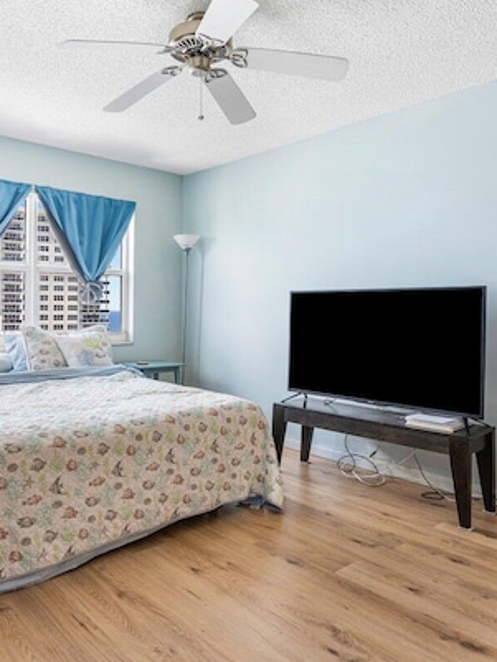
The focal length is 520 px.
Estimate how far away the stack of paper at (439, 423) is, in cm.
294.1
